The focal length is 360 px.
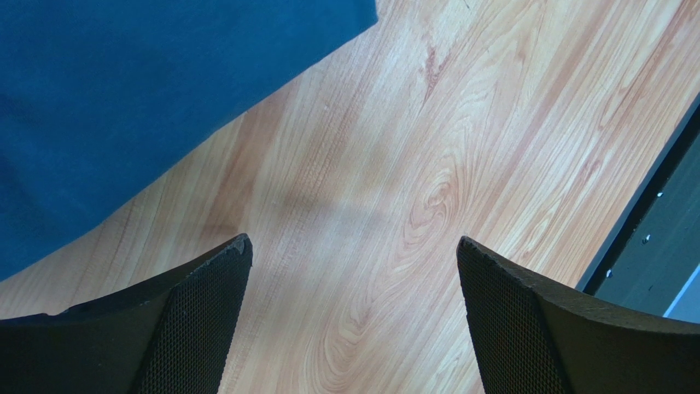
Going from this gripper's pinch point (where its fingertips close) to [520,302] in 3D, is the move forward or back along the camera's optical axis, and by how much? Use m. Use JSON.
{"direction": "back", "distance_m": 0.058}

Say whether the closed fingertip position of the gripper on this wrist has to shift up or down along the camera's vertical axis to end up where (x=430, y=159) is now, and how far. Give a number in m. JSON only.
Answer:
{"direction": "up", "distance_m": 0.040}

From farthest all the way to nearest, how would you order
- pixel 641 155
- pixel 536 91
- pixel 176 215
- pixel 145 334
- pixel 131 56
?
1. pixel 641 155
2. pixel 536 91
3. pixel 176 215
4. pixel 131 56
5. pixel 145 334

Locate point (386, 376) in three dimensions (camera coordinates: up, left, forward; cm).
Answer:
(-11.4, -2.1, 22.9)

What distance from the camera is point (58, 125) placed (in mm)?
119

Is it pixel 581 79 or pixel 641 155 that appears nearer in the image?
pixel 581 79

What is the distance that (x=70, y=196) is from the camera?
0.13 metres

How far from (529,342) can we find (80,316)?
0.10 meters

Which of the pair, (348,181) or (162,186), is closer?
(162,186)

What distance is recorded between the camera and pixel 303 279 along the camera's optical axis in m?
0.18

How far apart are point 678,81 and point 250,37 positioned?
0.896 ft

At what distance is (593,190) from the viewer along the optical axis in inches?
9.47

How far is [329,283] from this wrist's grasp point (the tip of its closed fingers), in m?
0.04

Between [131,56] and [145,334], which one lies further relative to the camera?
[131,56]

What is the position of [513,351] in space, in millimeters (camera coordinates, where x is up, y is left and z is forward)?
(-40, -43, 95)

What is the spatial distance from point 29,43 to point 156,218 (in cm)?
6.8

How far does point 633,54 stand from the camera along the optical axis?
0.21m

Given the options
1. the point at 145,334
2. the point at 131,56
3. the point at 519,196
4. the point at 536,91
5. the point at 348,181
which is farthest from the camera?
the point at 519,196

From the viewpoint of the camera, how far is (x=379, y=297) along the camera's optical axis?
0.20 meters

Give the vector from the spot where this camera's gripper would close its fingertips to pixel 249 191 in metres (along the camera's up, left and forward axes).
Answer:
(0.023, 0.045, 0.003)

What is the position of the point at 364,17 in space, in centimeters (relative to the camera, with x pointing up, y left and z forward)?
(7.4, -0.4, 14.3)

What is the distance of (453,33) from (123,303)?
162 mm

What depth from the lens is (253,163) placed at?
14.9 cm

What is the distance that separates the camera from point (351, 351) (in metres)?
0.21

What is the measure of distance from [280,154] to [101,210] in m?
0.07

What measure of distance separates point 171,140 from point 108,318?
0.08m

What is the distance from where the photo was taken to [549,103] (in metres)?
0.20
